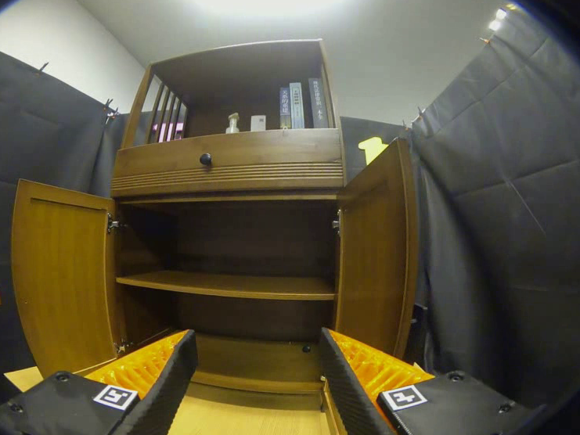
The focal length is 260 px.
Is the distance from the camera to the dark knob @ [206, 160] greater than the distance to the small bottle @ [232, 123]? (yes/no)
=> No.
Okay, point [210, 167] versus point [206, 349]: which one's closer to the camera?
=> point [210, 167]
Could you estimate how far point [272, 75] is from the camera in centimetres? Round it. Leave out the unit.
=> 76
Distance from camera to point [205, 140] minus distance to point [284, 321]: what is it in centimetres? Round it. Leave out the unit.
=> -28
